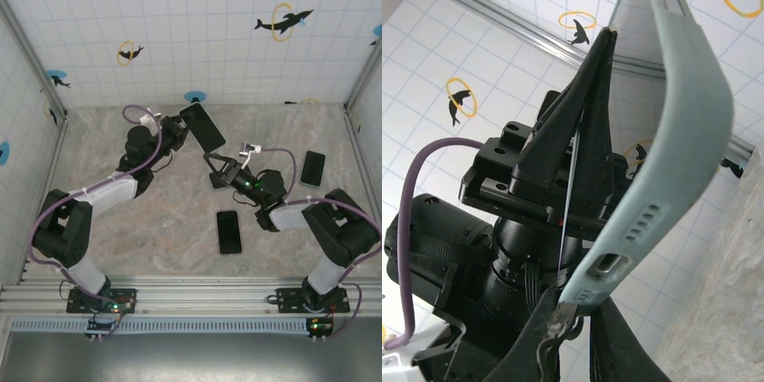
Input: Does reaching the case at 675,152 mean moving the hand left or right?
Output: right
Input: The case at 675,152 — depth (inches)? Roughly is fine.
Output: 2 inches
